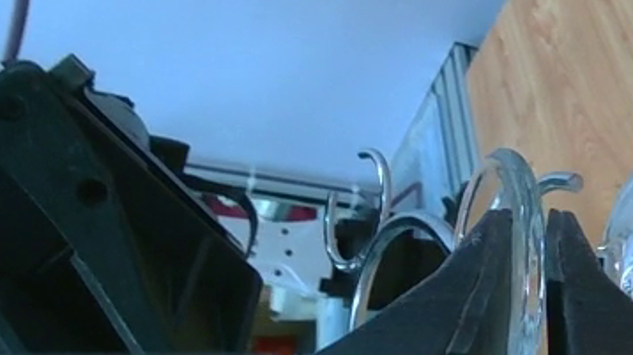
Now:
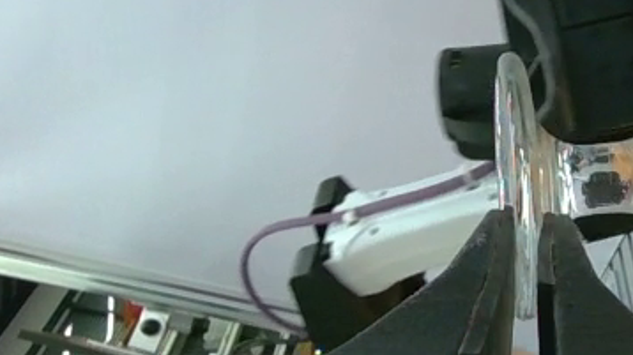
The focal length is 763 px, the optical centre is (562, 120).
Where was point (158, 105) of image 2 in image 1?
out of view
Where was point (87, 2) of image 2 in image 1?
out of view
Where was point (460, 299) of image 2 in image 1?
on the gripper
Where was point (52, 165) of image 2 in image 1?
out of view
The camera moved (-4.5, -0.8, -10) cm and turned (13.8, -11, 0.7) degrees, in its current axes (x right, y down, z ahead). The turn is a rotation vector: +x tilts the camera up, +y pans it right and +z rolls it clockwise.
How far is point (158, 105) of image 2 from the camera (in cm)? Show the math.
Same point in image 1: out of view, so can't triangulate
Depth: about 89.6 cm
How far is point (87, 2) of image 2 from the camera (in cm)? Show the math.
Same point in image 1: out of view, so can't triangulate
Depth: about 82.3 cm
